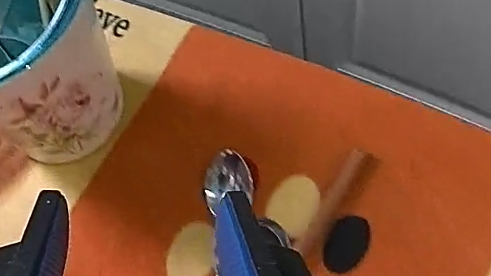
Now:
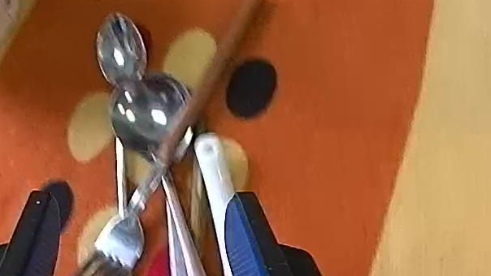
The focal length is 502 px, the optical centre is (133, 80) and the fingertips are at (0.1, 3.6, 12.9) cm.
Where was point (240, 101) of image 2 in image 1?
[335, 256]
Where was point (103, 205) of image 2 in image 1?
out of view
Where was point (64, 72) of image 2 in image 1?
[167, 194]
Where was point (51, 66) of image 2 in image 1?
[155, 184]
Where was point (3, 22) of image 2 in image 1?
[108, 125]
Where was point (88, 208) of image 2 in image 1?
out of view
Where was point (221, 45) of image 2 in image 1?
[326, 197]
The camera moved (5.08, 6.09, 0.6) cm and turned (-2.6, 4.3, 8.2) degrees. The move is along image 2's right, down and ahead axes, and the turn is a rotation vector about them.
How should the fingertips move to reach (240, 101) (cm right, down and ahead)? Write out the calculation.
Same point in image 1: (335, 256)
Lens distortion: too large to triangulate
Depth by eye ≈ 26.4 cm
Right of the camera = (x − centre x) × depth ÷ focal length = (240 − 133) × 26.4 ÷ 502 = 5.6 cm
Down from the camera = (y − centre y) × depth ÷ focal length = (101 − 80) × 26.4 ÷ 502 = 1.1 cm
Offset = (right, down, depth) − fingertips = (5.6, 1.1, 26.4) − (0.1, 3.6, 12.9) = (5.5, -2.5, 13.5) cm
Between the fingers? no
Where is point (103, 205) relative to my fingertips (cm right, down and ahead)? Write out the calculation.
Same point in image 1: out of view, so can't triangulate
Depth by eye ≈ 25.9 cm
Right of the camera ≈ -1.6 cm
Down from the camera ≈ 6.6 cm
Offset = (right, down, depth) − fingertips = (-1.6, 6.6, 25.9) − (0.1, 3.6, 12.9) = (-1.7, 3.0, 13.0) cm
Between the fingers? no
